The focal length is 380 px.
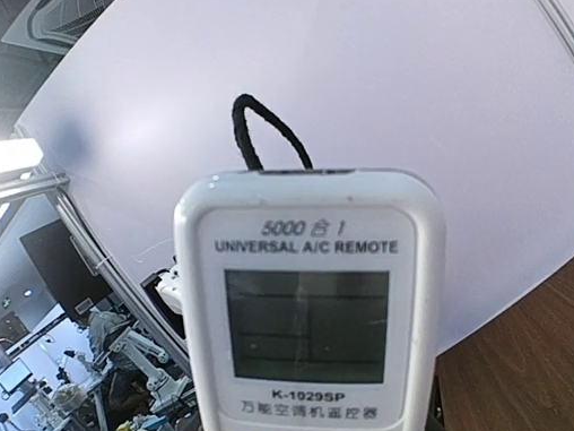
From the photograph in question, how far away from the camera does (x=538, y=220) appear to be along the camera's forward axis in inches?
24.69

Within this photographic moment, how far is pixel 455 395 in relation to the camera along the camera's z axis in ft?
1.706

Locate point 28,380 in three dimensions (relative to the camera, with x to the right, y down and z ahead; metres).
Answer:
(-2.398, 1.484, 2.748)

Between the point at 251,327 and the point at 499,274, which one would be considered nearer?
the point at 251,327

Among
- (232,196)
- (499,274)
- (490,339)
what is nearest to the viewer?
(232,196)

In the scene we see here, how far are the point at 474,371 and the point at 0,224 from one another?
449.5cm

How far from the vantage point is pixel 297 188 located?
0.066m

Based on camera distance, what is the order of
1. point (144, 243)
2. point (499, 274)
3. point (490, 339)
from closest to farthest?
point (490, 339) < point (499, 274) < point (144, 243)

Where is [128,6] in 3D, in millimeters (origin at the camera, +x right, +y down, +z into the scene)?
(-321, -417, 645)

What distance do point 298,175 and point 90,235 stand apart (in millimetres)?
806

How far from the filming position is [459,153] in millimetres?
627

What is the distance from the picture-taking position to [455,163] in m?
0.631

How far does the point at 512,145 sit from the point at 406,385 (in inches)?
27.13

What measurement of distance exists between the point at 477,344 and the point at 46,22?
254.8 cm

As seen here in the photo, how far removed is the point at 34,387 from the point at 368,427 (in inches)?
150.68

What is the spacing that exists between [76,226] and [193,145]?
0.324m

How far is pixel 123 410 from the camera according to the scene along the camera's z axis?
2.984 metres

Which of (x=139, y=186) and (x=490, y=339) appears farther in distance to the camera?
(x=139, y=186)

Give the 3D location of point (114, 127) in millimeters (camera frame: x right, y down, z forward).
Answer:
(-343, -175, 697)

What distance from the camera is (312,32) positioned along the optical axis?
0.619 m

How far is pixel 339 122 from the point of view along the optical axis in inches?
25.35

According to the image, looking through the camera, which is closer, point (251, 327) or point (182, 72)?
point (251, 327)

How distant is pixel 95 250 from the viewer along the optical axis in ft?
2.443
